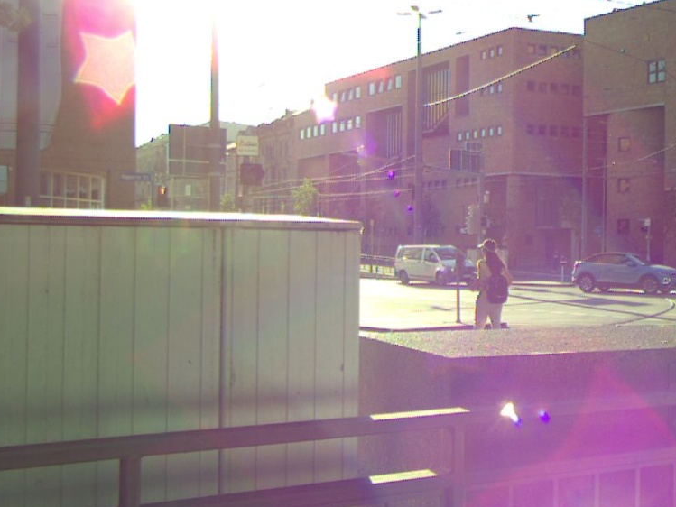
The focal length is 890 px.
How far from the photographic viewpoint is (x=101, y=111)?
28044 mm

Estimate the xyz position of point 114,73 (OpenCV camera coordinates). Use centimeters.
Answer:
(-683, -535, 2818)

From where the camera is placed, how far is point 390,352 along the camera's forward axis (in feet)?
41.9

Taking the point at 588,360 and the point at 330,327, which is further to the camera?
the point at 330,327

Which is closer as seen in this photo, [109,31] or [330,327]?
[330,327]

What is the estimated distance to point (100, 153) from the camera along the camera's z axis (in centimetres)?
2804

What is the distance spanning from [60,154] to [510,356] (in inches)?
754

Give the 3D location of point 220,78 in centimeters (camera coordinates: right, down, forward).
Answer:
(-424, -622, 3318)

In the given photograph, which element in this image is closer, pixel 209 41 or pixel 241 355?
pixel 241 355

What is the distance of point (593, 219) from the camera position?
67.0 metres

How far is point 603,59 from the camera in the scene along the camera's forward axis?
73.4 metres

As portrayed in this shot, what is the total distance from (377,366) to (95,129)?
62.3ft

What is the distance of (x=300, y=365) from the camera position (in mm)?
11448

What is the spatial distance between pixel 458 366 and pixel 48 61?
1577 cm

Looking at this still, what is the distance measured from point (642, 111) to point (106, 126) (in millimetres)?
54130

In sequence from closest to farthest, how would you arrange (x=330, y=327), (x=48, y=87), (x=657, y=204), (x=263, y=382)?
(x=263, y=382)
(x=330, y=327)
(x=48, y=87)
(x=657, y=204)

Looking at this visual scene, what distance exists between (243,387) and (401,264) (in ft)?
115

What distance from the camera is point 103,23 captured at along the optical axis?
28054 millimetres

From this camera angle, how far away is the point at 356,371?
1097 cm

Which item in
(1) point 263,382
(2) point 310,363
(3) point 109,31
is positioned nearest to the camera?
(1) point 263,382

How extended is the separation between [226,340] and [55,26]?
12514mm

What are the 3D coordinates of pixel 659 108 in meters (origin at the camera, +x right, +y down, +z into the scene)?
(26.60, -11.51, 71.08)

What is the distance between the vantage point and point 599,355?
40.5 feet
